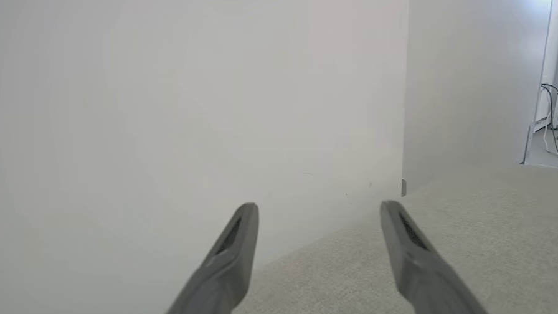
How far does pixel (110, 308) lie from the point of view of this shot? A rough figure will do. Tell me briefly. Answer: Somewhere near 38 cm.
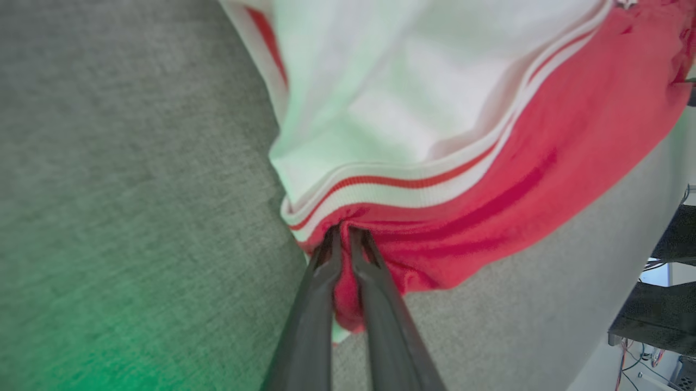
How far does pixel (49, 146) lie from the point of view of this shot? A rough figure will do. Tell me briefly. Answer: Somewhere near 6 cm.
